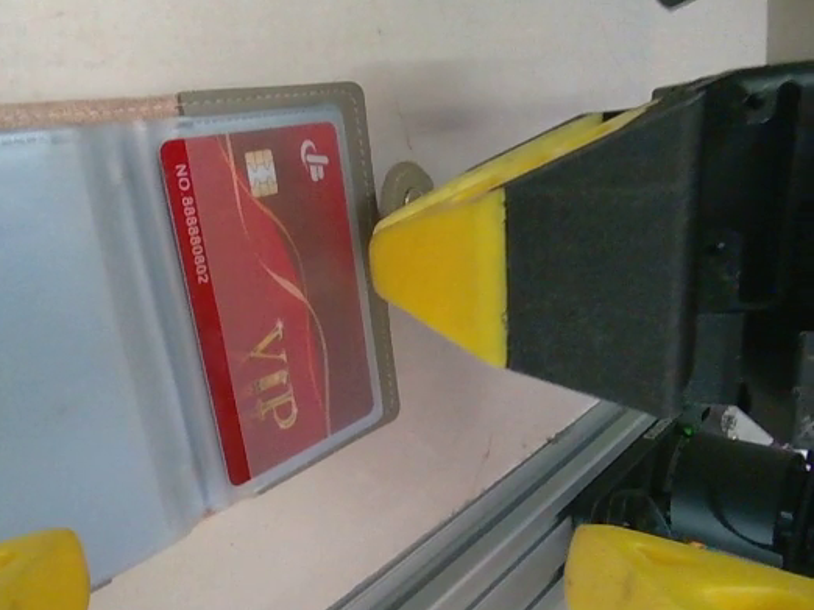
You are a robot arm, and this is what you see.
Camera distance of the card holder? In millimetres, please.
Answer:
~120 mm
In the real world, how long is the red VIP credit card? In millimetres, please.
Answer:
~85 mm
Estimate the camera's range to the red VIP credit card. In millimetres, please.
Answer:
~152 mm
